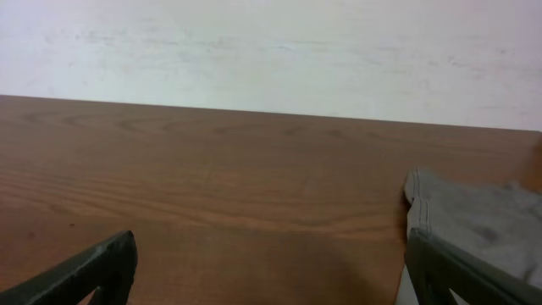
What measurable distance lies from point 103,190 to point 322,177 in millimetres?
305

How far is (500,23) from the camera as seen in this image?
1.516ft

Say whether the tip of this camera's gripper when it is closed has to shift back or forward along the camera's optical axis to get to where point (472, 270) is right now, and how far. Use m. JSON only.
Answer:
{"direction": "back", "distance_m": 0.029}

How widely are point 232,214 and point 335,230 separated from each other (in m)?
0.13

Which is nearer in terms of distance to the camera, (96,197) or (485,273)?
(485,273)

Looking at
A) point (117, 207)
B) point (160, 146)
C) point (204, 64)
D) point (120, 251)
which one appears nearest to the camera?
point (120, 251)

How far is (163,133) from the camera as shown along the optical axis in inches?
20.00

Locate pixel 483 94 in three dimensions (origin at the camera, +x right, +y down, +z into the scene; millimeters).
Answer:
(415, -110, 524)

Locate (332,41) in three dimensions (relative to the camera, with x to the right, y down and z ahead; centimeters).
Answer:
(11.8, -20.2, 50.6)

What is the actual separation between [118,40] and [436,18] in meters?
0.60

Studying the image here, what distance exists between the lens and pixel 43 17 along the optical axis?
543mm

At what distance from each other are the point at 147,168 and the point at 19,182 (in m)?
0.16

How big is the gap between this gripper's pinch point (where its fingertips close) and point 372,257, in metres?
0.24

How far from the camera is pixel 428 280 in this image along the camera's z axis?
0.08 m

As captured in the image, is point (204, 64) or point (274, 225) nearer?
point (274, 225)

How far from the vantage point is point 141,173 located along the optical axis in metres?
0.40

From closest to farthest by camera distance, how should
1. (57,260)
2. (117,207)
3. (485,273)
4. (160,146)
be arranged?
1. (485,273)
2. (57,260)
3. (117,207)
4. (160,146)

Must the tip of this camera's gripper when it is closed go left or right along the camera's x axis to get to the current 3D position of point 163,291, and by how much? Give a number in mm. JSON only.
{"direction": "left", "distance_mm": 97}

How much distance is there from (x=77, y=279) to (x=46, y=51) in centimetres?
70.8

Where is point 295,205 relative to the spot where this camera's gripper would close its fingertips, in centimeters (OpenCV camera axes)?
(3.5, 3.6, 26.4)

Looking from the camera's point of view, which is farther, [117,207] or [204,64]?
[204,64]

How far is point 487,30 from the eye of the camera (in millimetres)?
469

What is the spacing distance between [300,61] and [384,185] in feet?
0.91

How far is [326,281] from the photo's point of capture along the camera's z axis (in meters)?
0.27

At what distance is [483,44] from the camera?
18.96 inches

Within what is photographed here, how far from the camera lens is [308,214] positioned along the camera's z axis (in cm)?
34.4

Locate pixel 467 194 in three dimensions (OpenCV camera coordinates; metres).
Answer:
(0.285, 0.062, 0.389)
